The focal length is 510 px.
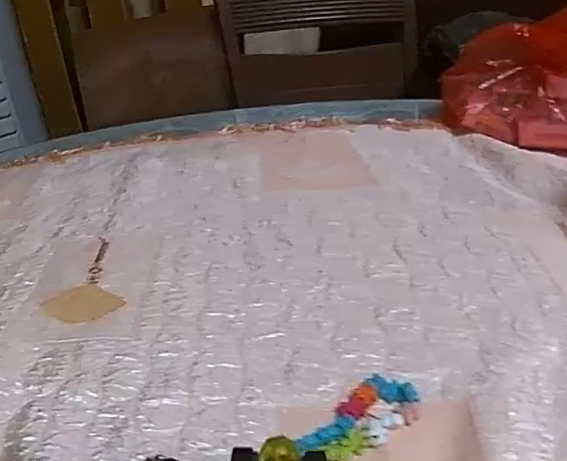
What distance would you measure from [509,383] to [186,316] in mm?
203

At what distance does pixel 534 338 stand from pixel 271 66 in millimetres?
816

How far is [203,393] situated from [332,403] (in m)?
0.071

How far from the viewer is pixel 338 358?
27.9 centimetres

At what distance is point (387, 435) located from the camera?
8.93 inches

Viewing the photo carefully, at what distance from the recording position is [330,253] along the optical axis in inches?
14.63

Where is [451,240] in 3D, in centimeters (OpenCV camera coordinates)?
(12.7, 0.4, 37.3)

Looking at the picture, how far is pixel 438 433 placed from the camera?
0.225 meters

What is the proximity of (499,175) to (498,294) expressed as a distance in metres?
0.187

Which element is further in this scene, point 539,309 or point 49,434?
point 539,309

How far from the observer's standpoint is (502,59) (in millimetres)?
519

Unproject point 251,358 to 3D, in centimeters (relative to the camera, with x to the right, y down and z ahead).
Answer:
(-1.8, 7.3, 28.5)

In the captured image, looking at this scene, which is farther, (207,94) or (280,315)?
(207,94)

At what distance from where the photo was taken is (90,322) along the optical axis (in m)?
0.330

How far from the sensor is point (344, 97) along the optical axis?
999 millimetres

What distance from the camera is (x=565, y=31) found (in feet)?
1.443

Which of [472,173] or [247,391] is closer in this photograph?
[247,391]
